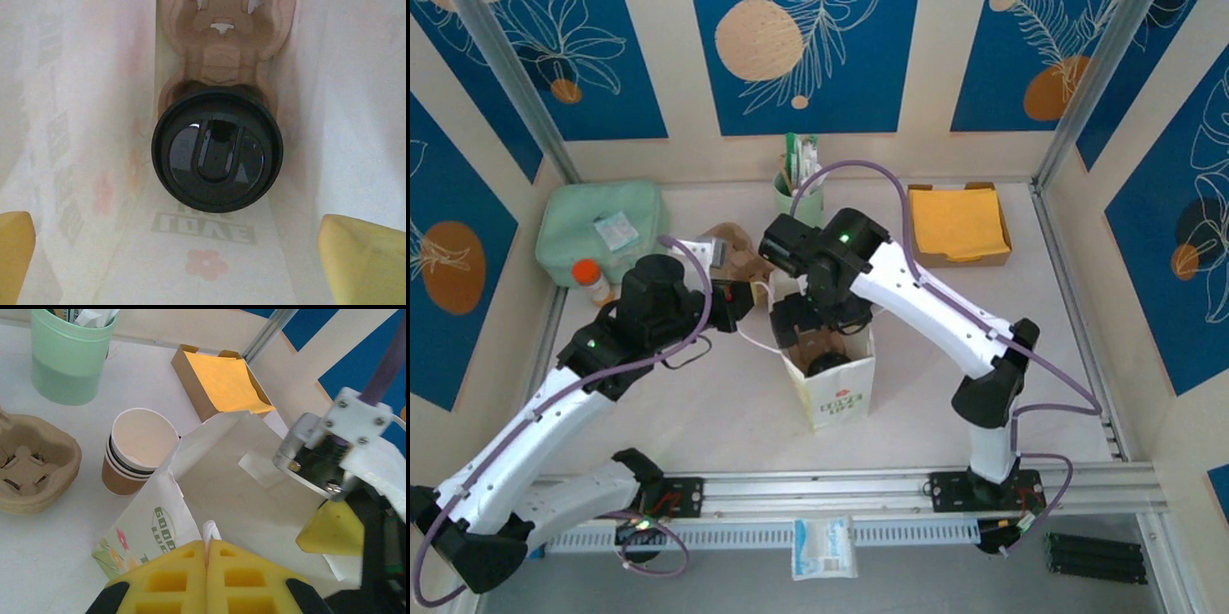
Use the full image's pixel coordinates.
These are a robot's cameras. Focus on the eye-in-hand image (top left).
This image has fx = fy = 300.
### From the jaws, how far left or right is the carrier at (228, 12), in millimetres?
49 millimetres right

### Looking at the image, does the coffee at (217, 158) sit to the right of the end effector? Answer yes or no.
yes

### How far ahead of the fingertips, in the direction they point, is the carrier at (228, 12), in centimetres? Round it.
23 centimetres

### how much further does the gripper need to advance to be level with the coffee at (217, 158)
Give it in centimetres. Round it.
9 centimetres

